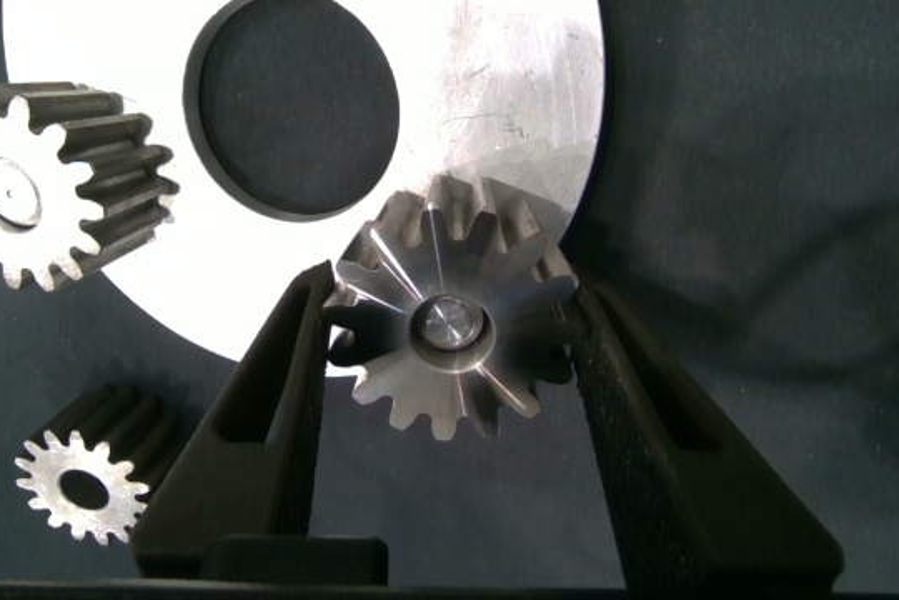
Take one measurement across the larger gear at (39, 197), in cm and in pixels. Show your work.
Physical size ≈ 4.1 cm
Opposite edges: (39, 84), (39, 285)
Apparent size = 285 − 84 = 201 px
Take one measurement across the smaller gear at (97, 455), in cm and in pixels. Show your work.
Physical size ≈ 4.6 cm
Opposite edges: (54, 528), (135, 392)
Apparent size = √((135 − 54)² + (528 − 392)²) = 158 px
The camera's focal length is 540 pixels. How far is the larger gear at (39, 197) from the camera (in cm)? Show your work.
Depth = focal length × physical size / apparent size = 540 × 4.1 / 201 = 11.0 cm
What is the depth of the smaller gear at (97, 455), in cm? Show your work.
Depth = focal length × physical size / apparent size = 540 × 4.6 / 158 = 15.7 cm
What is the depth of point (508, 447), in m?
0.16
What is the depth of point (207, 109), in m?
0.13
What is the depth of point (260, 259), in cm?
13.5
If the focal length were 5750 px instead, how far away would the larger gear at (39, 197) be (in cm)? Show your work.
Depth = focal length × physical size / apparent size = 5750 × 4.1 / 201 = 117.3 cm
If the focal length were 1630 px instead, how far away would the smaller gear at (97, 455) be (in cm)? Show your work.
Depth = focal length × physical size / apparent size = 1630 × 4.6 / 158 = 47.5 cm
